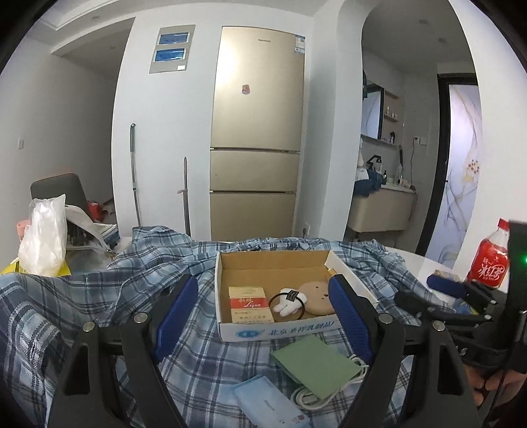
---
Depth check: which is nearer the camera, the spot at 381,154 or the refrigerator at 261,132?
the refrigerator at 261,132
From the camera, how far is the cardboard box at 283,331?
0.24m
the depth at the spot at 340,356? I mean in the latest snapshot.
0.20m
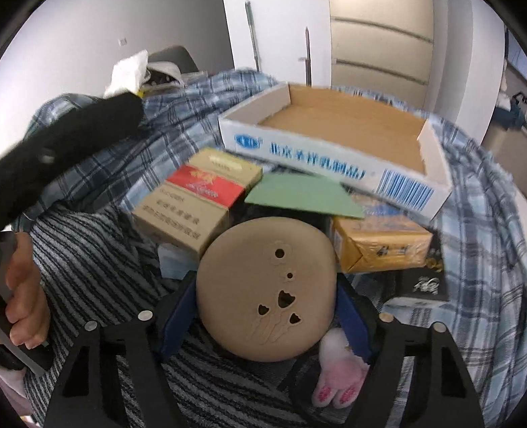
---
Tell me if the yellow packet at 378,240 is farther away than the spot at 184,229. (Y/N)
N
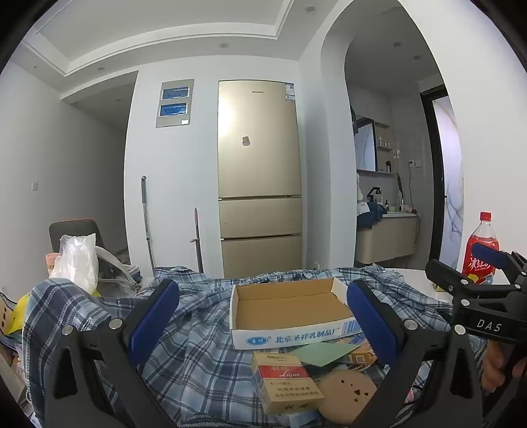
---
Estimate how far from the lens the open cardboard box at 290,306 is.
0.41m
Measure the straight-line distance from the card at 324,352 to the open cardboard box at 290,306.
0.18m
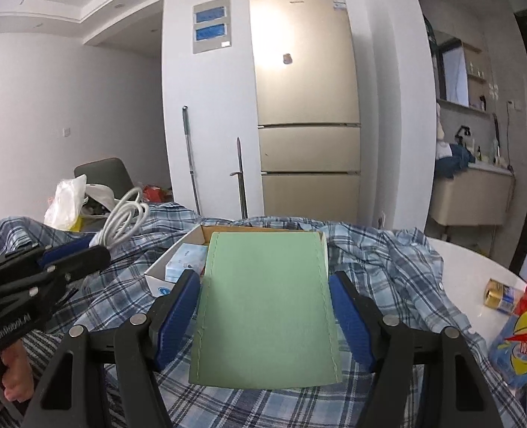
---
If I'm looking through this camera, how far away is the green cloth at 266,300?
0.11m
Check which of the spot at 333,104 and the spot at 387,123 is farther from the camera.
the spot at 387,123
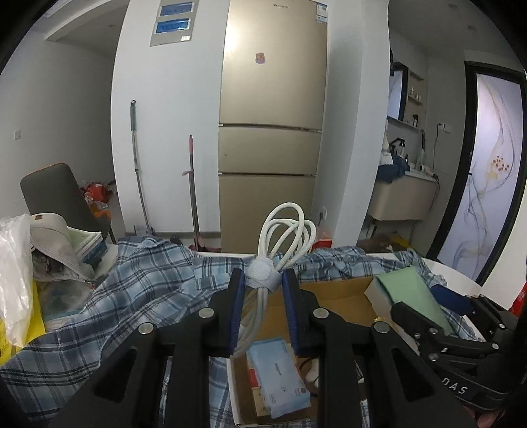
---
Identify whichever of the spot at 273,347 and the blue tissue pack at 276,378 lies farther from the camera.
the spot at 273,347
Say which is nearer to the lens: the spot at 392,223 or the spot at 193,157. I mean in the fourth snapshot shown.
the spot at 392,223
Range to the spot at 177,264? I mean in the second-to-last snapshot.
0.29m
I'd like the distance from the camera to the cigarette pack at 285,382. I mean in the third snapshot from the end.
0.16m
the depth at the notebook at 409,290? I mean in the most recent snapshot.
0.15m
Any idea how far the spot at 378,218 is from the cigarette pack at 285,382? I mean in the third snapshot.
1.56m
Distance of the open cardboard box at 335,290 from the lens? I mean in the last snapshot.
0.29m
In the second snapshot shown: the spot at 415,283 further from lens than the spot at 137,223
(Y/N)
N
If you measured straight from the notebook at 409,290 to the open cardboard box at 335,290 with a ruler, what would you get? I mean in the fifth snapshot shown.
0.15m
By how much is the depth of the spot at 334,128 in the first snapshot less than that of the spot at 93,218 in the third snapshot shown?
1.11m
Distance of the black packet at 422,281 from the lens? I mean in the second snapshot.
0.10m
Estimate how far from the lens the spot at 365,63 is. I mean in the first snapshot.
1.40m
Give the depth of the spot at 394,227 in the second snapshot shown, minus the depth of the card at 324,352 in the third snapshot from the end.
-0.13m
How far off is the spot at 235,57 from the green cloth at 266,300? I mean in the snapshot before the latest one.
1.81m
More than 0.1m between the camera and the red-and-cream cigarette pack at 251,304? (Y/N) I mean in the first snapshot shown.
Y
